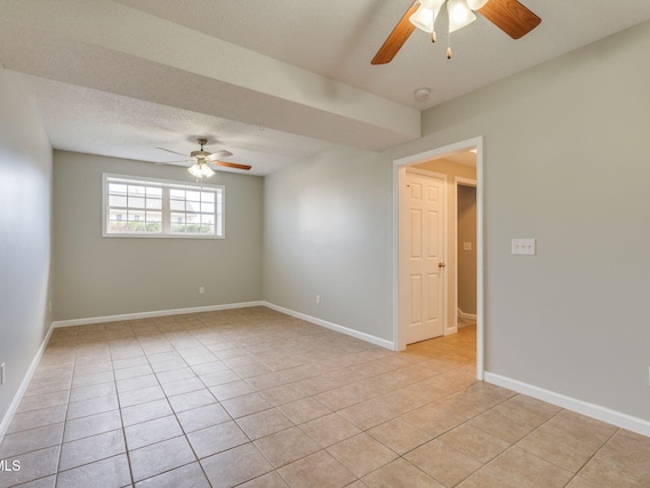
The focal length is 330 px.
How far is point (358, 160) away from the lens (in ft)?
14.4

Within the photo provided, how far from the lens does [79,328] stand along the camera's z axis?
4.85 meters

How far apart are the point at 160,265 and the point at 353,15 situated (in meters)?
5.07

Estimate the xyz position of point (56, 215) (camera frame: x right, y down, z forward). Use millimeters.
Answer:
(-3953, -418, 4904)

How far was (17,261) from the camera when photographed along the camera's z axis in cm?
260

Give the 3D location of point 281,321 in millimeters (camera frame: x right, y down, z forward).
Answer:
(-697, 1246, 5329)

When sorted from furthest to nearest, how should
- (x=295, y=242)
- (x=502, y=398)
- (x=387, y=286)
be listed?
(x=295, y=242)
(x=387, y=286)
(x=502, y=398)

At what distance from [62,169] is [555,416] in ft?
21.5

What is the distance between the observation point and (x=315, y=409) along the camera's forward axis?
2.46 metres

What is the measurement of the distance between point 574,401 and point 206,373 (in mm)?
3055

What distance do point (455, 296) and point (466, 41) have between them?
129 inches

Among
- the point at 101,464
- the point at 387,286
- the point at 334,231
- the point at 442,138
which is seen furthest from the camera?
the point at 334,231

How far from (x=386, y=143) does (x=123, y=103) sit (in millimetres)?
2730

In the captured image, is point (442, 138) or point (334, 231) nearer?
point (442, 138)

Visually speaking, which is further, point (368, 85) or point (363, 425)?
point (368, 85)

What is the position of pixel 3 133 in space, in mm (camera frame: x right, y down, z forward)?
(-2133, -735, 2214)

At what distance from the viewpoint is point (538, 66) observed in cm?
263

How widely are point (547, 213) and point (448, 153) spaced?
1.12 meters

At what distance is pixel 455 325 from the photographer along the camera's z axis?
4.67m

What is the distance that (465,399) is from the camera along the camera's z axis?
104 inches

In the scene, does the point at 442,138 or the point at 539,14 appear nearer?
the point at 539,14

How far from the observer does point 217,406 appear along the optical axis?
2.52 m

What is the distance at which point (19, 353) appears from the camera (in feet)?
8.71
